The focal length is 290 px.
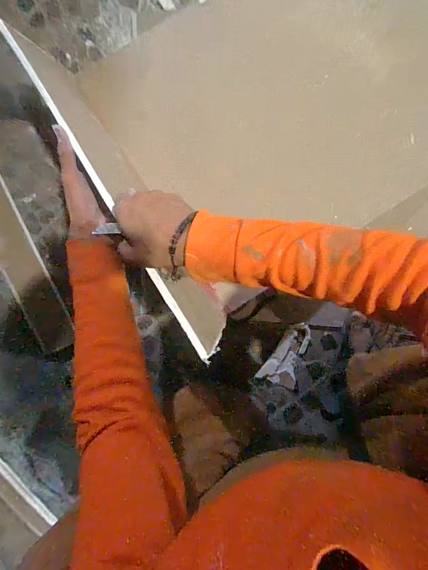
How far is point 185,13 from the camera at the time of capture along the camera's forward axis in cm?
44.1

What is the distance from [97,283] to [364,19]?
0.62m

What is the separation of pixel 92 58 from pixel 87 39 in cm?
3.7

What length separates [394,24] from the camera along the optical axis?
481 millimetres

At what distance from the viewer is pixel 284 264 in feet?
0.87

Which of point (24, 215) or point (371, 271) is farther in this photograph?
point (24, 215)

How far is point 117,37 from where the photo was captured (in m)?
0.56

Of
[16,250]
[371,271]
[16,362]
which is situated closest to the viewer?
[371,271]

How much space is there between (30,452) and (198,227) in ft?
1.90

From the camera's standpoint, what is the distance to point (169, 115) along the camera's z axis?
1.600 feet

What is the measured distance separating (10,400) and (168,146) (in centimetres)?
57.3

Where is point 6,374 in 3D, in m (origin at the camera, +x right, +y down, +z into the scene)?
(-0.418, 0.178, 0.597)

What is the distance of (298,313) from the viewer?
2.072 feet

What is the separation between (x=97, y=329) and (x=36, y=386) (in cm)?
33.1

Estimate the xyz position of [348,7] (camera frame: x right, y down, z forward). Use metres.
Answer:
(0.235, -0.485, 0.482)

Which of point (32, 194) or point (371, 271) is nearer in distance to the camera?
point (371, 271)

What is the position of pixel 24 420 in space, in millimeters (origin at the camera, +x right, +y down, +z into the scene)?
(-370, 262, 581)

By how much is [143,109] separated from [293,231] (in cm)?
38.5

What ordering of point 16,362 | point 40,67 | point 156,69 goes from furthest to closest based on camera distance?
1. point 16,362
2. point 156,69
3. point 40,67

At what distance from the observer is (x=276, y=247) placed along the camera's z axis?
0.854 feet

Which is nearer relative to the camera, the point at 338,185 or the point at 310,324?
the point at 338,185

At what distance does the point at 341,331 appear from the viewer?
1.935ft

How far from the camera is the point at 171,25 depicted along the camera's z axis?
0.44 meters
